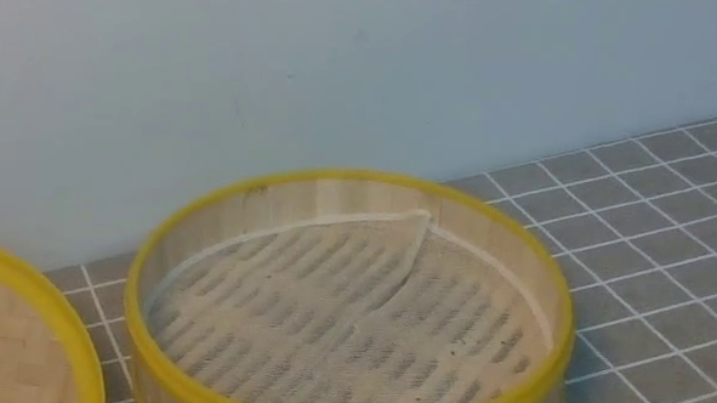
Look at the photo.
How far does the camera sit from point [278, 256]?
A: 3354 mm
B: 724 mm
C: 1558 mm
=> B: 724 mm
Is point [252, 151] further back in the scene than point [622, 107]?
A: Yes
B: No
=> B: No
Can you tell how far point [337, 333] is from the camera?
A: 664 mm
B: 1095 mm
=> A: 664 mm
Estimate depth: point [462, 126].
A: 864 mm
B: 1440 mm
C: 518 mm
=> A: 864 mm
